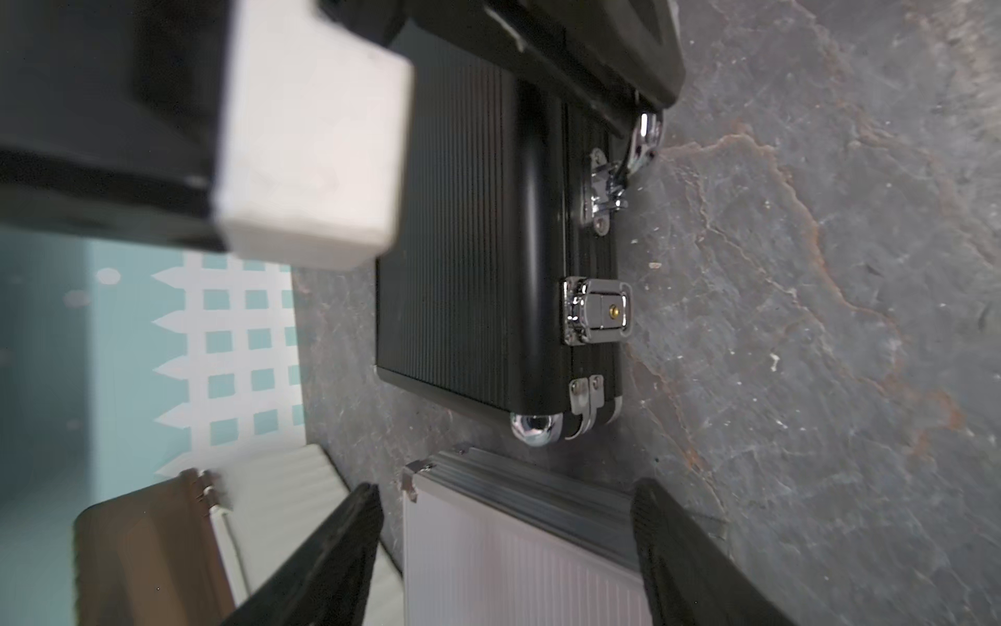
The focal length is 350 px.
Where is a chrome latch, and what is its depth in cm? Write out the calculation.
Location: (596, 301)
Edges: (597, 279), (597, 342)
Span in the image = 342 - 279 = 63 px
Real span ≈ 2.6 cm
Distance = focal length * real span / span in the image = 350 * 2.6 / 63 = 14.4 cm
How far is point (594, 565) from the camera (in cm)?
16.7
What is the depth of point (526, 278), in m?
0.14
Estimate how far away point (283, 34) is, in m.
0.04
